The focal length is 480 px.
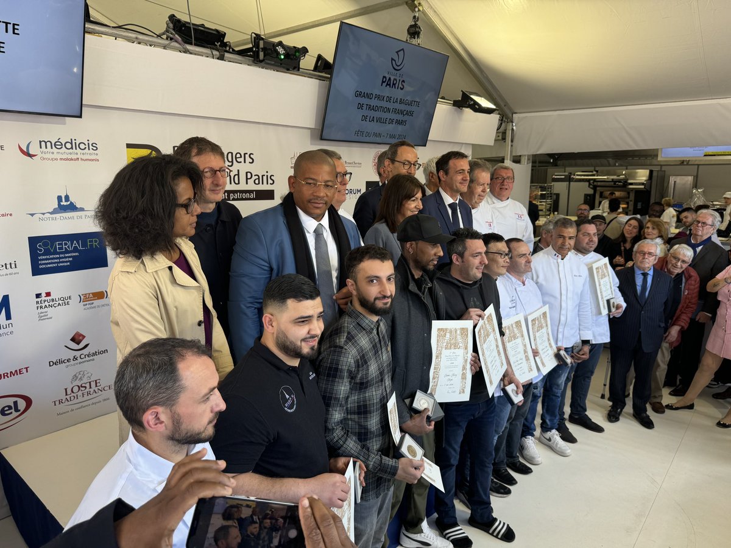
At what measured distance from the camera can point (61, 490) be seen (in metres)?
2.43

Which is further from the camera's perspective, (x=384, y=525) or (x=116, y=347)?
(x=116, y=347)

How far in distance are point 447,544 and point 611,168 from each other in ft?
31.9

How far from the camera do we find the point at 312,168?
2182 millimetres

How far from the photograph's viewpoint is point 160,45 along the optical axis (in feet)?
11.3

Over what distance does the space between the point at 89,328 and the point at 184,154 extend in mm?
1675

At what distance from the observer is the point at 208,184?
2252 millimetres

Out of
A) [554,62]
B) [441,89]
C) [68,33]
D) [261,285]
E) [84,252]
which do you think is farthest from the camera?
[441,89]

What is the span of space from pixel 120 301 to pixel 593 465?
11.7 ft

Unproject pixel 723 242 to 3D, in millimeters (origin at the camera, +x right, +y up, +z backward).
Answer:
(4750, 424, -6414)

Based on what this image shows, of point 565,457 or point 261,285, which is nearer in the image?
point 261,285

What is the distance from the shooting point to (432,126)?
5.99m

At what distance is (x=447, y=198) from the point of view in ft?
11.1

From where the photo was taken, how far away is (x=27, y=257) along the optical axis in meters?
2.90

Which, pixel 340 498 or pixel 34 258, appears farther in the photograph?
pixel 34 258

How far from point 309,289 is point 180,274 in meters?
0.51

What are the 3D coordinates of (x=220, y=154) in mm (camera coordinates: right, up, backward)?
(-697, 574, -2332)

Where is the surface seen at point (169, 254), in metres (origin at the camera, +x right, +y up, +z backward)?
(-0.72, 0.07, -1.77)

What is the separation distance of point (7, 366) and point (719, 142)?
7.24 meters

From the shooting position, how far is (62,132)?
3.00 meters

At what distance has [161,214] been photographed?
1.67m

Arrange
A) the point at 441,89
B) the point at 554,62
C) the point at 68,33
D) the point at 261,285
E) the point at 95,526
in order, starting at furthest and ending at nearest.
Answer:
the point at 441,89 → the point at 554,62 → the point at 68,33 → the point at 261,285 → the point at 95,526

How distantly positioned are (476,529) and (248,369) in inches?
84.5
